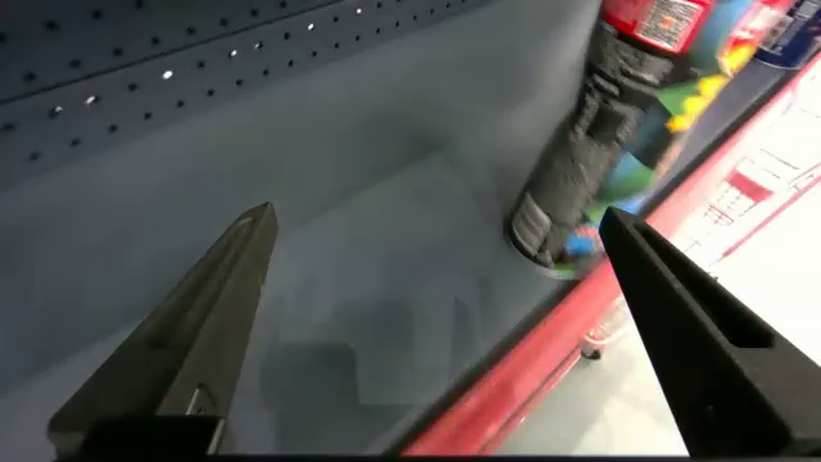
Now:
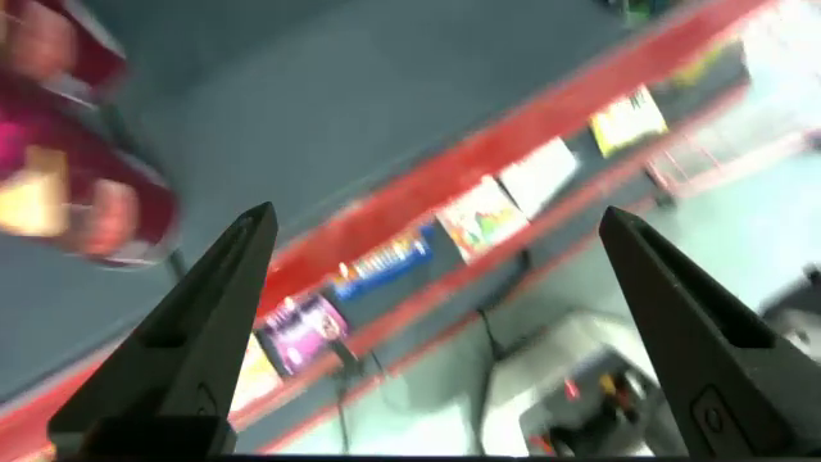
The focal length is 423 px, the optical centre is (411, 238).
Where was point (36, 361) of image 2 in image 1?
out of view
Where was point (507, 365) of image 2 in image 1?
out of view
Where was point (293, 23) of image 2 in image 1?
[140, 301]
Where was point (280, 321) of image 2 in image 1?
out of view
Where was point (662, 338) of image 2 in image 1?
on the gripper
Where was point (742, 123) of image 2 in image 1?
hidden
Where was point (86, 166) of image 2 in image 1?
out of view
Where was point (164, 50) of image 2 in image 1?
out of view
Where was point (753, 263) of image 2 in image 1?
hidden
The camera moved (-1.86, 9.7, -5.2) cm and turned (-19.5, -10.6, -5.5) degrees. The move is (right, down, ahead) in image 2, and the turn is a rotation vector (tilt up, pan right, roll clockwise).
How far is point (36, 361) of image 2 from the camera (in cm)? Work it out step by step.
Match in image 1: out of view, so can't triangulate
Depth by eye: about 24.2 cm
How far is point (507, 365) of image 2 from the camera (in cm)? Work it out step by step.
Match in image 1: out of view, so can't triangulate
Depth by eye: about 94.0 cm
